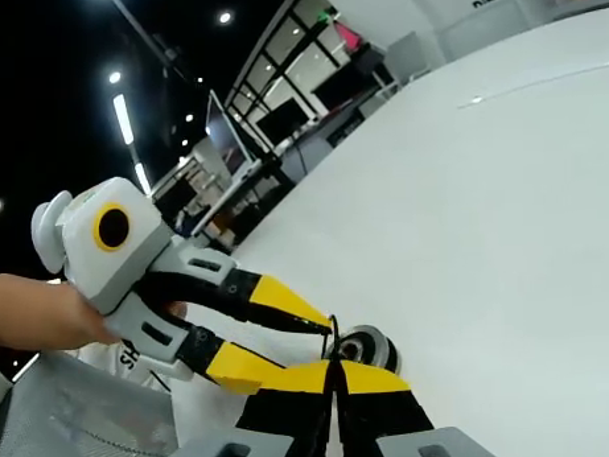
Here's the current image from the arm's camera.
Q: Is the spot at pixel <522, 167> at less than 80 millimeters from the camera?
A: no
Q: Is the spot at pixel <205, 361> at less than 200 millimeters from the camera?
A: yes
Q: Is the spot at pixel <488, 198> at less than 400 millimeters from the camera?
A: yes
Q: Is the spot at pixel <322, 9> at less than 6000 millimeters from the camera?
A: yes
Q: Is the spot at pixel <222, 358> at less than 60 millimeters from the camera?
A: no
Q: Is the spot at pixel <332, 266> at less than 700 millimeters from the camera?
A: yes
